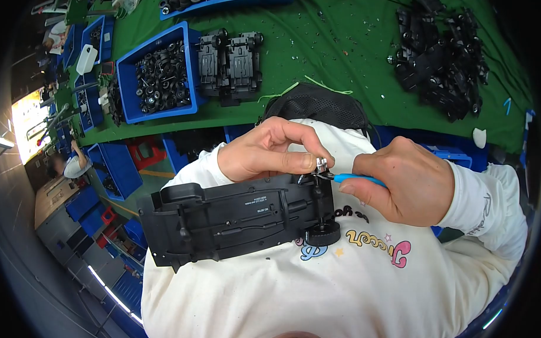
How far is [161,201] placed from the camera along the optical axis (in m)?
0.137

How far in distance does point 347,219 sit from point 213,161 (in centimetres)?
17.0

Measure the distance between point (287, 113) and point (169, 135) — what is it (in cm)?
95.1

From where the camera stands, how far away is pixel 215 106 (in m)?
0.624

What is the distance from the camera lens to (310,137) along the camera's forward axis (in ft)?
0.610

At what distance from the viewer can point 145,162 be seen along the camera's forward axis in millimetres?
1962

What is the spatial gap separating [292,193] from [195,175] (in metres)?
0.128

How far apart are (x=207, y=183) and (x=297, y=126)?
0.424 feet

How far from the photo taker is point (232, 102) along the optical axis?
58.7cm

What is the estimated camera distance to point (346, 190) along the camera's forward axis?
0.482 feet

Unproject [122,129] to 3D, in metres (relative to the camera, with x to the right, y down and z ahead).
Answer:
(-0.957, -0.246, 0.866)

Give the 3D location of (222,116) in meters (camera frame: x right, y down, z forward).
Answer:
(-0.174, -0.194, 0.636)

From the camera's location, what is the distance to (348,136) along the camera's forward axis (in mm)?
325

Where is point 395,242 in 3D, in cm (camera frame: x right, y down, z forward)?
(15.9, 9.3, 17.6)

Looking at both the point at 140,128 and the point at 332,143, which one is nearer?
the point at 332,143

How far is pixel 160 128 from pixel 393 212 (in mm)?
966

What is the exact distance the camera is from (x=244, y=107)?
59.9 centimetres

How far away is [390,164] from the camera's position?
122 mm

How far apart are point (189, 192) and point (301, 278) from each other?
0.132m
